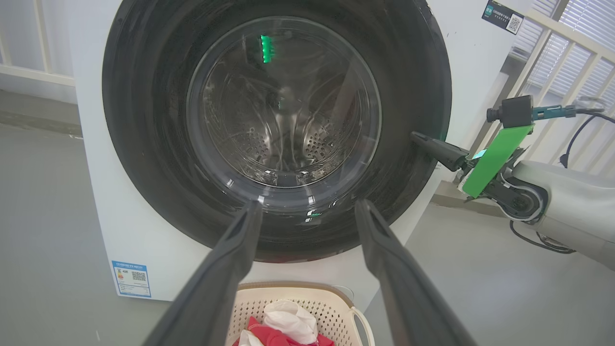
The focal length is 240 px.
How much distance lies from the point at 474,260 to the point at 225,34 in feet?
4.36

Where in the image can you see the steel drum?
(284, 139)

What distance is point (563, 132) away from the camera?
1324 millimetres

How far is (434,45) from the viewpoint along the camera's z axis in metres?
0.30

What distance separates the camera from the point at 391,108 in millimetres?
369

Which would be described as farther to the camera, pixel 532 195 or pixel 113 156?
pixel 113 156

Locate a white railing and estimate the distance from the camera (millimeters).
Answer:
[554,71], 1189 millimeters

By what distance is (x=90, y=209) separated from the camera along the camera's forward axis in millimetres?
649

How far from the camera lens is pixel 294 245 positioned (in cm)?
43.1

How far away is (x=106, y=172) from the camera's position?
37.7 centimetres

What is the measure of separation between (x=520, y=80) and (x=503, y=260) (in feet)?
3.15

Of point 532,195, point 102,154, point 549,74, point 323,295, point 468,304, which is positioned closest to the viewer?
point 532,195

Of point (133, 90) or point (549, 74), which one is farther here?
point (549, 74)

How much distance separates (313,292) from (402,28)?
510mm

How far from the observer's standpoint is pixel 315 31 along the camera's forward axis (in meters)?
0.33

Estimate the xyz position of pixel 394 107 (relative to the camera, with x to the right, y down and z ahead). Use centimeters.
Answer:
(13.5, -10.2, 36.7)

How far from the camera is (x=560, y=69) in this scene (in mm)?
1191

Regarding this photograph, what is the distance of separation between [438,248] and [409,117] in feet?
3.10

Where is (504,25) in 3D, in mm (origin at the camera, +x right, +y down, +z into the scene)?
(266, -201, 309)
